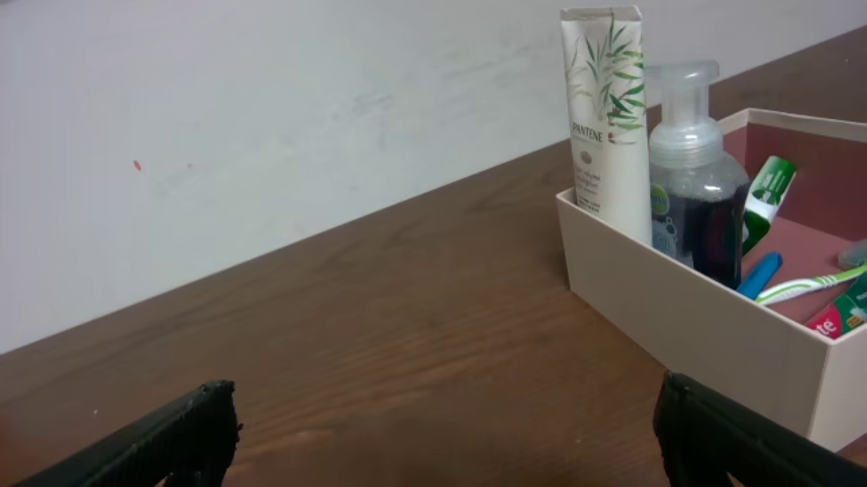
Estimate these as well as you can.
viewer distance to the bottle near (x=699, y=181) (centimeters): 26.8
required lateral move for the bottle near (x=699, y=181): right
